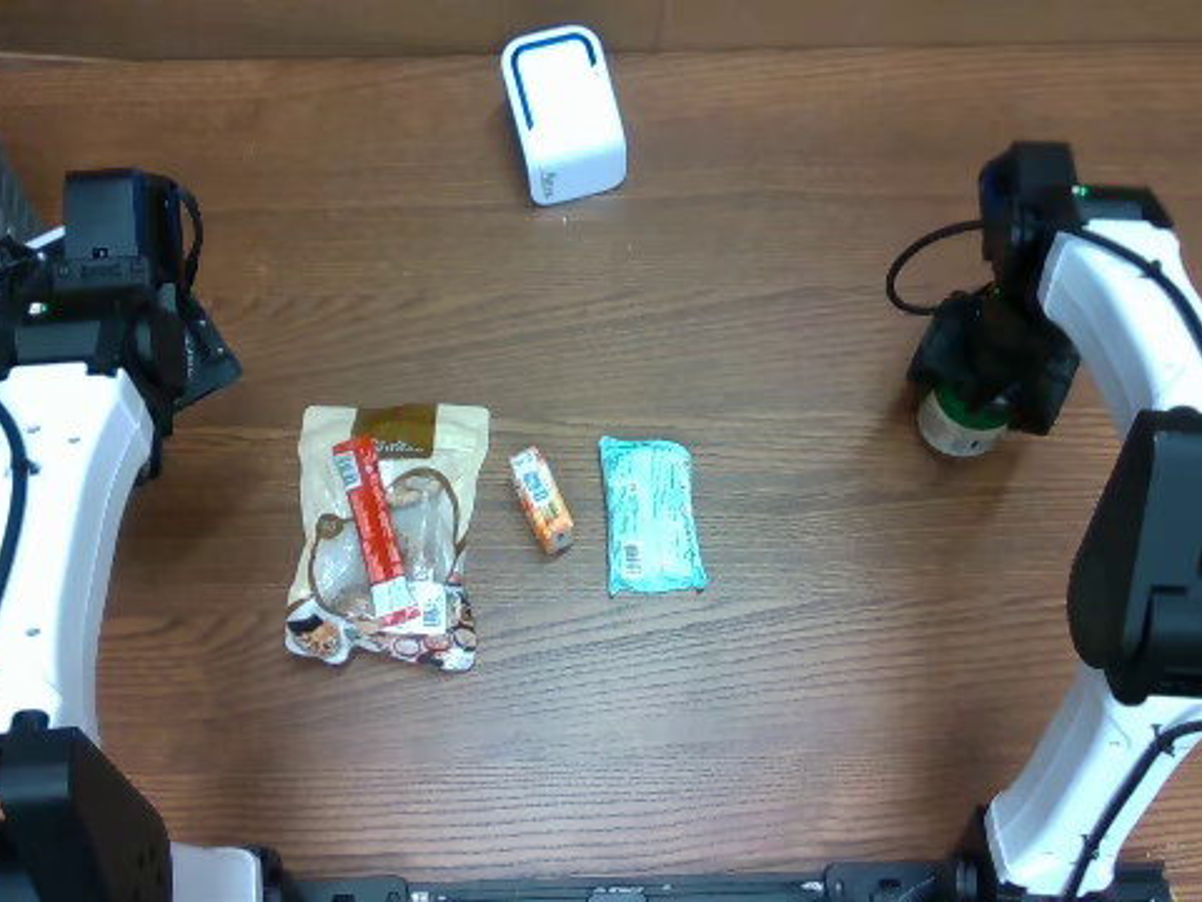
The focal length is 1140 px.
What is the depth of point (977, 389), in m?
0.830
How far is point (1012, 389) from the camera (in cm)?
82.1
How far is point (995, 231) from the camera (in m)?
0.701
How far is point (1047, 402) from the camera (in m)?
0.815
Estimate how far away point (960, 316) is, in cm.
84.6
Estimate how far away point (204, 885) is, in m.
0.603
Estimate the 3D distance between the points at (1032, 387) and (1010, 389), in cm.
1.6
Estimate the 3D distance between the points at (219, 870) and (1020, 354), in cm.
59.8
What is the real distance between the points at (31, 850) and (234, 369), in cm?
40.0
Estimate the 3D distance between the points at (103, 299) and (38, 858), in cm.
25.4
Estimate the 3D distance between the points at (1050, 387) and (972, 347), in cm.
6.7
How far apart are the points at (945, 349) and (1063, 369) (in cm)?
8.3
